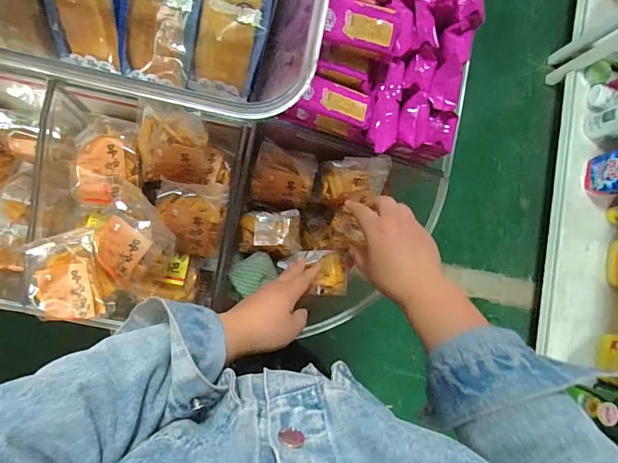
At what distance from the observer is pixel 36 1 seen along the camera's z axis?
0.396m

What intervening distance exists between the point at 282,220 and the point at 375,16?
0.897ft

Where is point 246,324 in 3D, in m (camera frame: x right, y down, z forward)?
(-0.064, 0.095, 0.415)

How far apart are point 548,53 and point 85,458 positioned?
187.7 cm

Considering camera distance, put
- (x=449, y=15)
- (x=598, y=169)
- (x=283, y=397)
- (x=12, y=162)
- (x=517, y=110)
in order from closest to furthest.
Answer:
(x=283, y=397), (x=449, y=15), (x=12, y=162), (x=598, y=169), (x=517, y=110)

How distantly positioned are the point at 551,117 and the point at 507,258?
1.778ft

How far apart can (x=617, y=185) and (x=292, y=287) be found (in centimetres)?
132.3

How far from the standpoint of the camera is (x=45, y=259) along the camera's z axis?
461 mm

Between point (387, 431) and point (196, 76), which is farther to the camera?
point (196, 76)

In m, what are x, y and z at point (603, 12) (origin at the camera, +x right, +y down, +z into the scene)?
(1.032, -0.775, 1.563)

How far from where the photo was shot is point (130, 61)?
17.47 inches

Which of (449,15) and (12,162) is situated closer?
(449,15)

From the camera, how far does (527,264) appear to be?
159.2 centimetres

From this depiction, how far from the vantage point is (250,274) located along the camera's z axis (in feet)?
1.834

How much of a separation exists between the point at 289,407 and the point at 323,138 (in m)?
0.358

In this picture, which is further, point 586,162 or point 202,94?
point 586,162

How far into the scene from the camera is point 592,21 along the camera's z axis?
156.4cm

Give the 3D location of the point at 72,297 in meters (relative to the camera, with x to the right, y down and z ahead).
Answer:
(-0.284, 0.078, 0.468)

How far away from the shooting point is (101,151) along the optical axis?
476 mm

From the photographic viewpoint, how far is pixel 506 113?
1625 mm

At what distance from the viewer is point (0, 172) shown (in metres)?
0.619

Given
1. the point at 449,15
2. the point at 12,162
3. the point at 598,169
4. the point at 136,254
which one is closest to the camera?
the point at 136,254

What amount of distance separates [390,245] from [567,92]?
1.415 m
